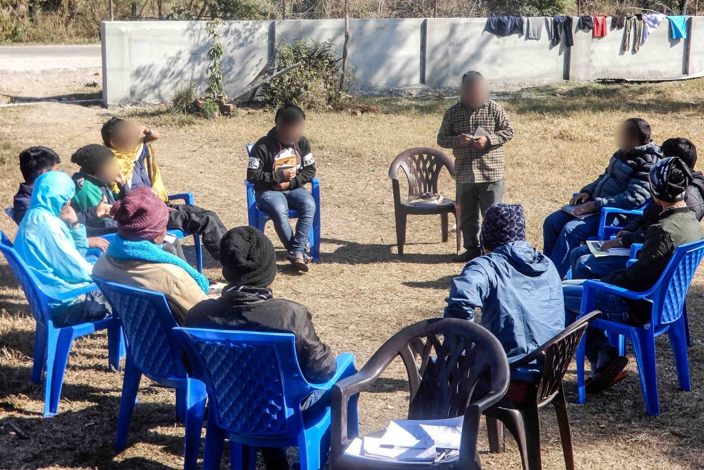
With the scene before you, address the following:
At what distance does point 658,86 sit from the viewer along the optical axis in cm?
1636

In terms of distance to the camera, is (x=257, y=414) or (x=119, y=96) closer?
(x=257, y=414)

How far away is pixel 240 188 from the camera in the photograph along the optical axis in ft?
31.7

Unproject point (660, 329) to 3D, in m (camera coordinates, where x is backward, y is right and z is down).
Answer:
(-4.16, 1.73, 0.53)

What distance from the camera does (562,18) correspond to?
1703cm

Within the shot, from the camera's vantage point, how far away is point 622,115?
13109 millimetres

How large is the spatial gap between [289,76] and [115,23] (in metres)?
3.38

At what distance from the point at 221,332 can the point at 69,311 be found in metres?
1.75

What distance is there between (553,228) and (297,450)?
3.25 meters

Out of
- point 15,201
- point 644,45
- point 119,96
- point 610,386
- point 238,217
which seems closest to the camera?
point 610,386

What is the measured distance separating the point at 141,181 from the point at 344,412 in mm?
3918

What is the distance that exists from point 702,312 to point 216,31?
38.2 ft

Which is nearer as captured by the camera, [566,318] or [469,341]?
[469,341]

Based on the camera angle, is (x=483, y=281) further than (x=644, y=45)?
No

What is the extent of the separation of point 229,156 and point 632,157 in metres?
6.59

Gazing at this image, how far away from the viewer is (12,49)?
23.4 meters

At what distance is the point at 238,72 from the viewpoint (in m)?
15.0

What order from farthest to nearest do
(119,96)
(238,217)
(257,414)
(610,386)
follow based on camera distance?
(119,96) → (238,217) → (610,386) → (257,414)

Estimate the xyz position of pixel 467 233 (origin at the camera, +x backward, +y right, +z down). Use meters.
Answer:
(-7.10, 1.11, -0.01)

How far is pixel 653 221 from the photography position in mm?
5020

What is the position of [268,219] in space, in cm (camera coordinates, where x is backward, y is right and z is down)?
(-692, -78, -14)

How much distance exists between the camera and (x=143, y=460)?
3688mm

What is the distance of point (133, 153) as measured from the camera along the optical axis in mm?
6113
